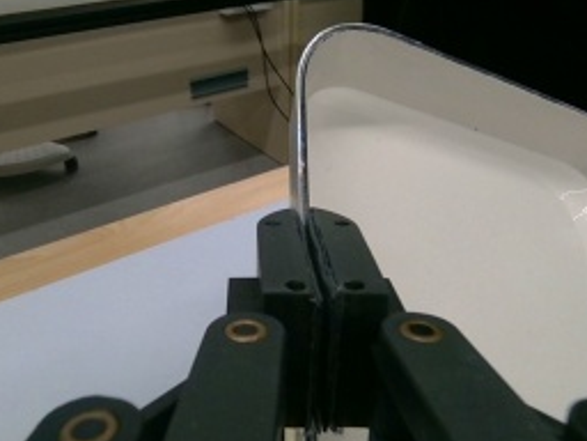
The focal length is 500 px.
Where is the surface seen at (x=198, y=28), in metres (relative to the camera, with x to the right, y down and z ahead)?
(-0.291, -0.580, 1.489)

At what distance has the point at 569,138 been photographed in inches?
9.55

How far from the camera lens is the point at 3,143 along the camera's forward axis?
1.295 metres

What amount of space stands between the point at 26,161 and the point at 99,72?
22.38 inches

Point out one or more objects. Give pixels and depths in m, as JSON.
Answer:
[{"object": "plate", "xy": [498, 233], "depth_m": 0.214}]

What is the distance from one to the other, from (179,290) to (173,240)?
0.252ft

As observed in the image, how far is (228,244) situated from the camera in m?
0.481

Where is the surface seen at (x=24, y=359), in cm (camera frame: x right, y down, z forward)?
(-20.2, 10.4, 35.5)

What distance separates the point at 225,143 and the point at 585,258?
6.331 feet

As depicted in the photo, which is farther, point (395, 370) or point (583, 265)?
point (583, 265)

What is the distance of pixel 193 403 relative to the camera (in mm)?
57

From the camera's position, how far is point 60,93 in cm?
133.1

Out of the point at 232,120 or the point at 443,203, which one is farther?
the point at 232,120

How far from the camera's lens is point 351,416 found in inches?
3.33

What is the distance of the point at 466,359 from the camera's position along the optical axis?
0.067 meters

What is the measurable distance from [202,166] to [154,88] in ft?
1.503

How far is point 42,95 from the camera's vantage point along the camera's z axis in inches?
51.34

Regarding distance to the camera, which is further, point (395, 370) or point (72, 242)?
point (72, 242)
